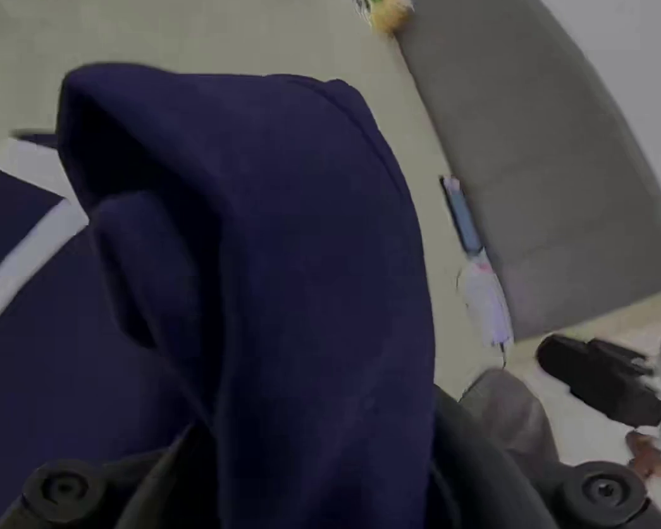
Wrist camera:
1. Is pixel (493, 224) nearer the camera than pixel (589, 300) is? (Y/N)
N
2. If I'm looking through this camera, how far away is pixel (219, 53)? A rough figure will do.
345 mm
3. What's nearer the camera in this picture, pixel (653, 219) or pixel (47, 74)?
pixel (47, 74)
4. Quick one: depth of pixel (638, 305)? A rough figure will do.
467 mm
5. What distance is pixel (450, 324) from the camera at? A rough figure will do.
516 mm
